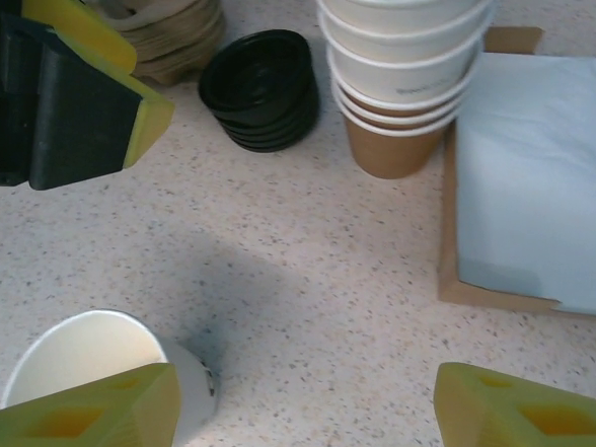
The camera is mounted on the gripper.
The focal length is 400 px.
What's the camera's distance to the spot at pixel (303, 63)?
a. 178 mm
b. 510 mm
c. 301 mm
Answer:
c
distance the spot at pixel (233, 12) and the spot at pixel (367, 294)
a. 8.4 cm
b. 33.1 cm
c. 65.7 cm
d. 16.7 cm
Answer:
b
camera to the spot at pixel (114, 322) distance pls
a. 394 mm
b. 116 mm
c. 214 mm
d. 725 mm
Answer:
c
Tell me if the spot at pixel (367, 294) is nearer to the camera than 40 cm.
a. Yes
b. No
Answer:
a
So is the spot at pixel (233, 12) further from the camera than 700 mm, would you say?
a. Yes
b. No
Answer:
b
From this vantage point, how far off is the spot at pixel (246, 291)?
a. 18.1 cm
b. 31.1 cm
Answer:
b
